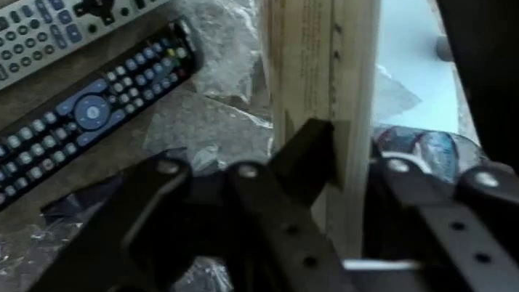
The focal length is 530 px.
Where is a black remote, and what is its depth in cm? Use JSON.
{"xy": [0, 169], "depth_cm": 36.0}
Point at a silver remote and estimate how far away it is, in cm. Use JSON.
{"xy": [26, 35], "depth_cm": 37.5}
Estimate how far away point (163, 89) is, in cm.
42.1
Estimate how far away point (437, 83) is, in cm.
61.1
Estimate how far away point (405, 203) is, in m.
0.108
